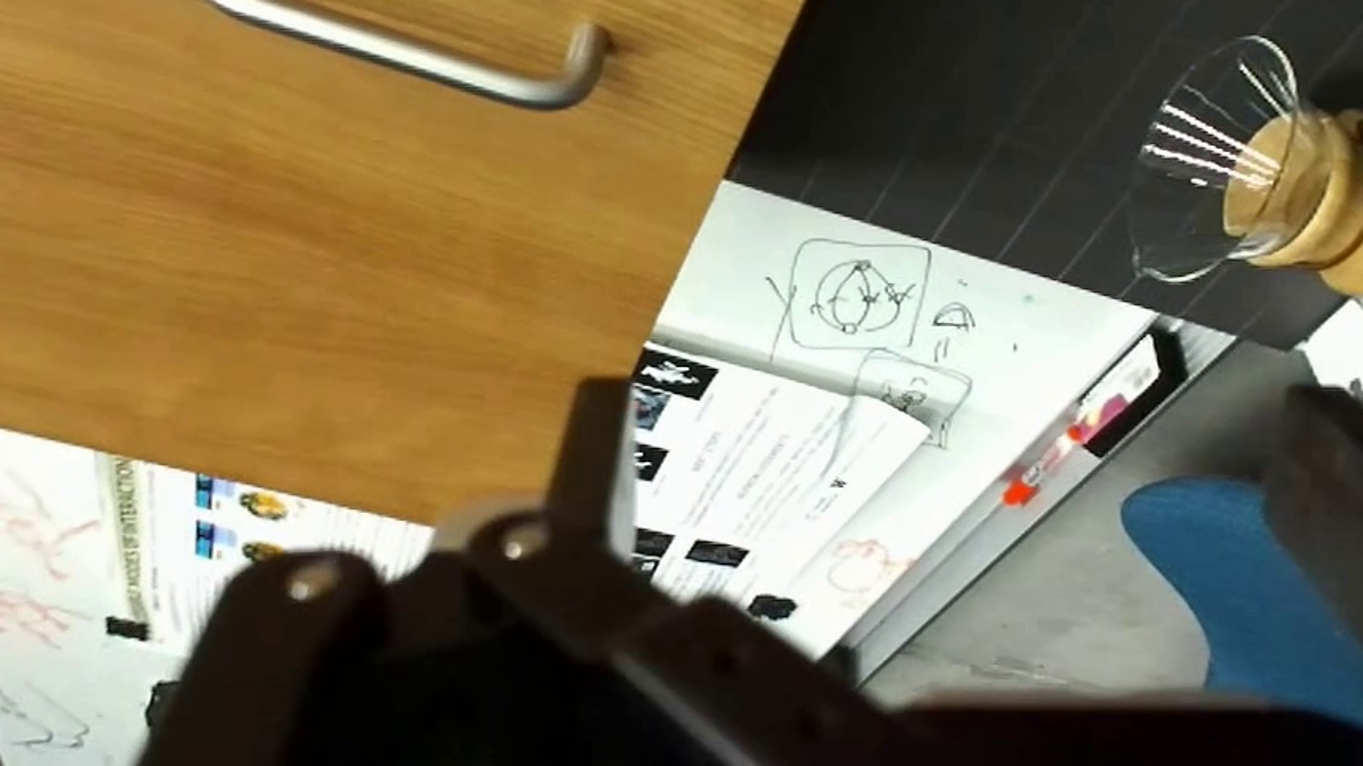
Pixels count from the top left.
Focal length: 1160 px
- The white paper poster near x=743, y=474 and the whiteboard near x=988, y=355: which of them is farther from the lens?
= white paper poster
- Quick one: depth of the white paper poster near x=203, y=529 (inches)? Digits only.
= 63
